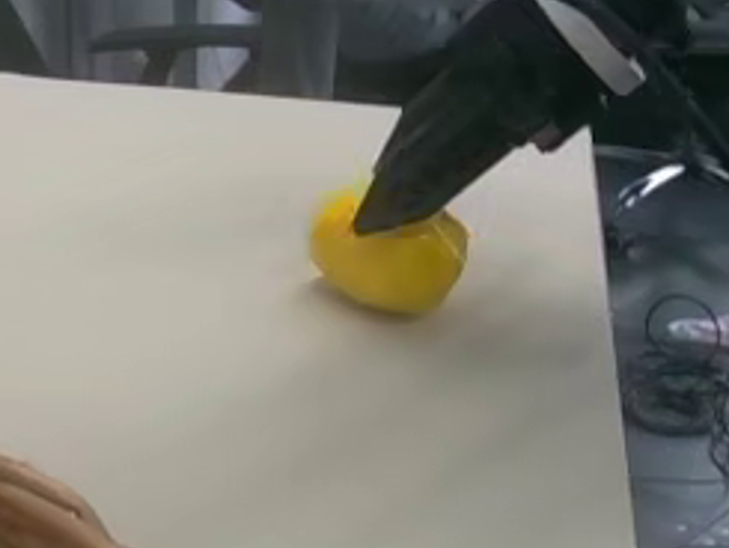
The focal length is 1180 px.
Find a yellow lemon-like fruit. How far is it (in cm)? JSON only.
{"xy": [400, 272], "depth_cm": 44.4}
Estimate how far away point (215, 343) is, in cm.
43.7
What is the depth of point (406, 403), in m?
0.404
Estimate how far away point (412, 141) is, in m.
0.422
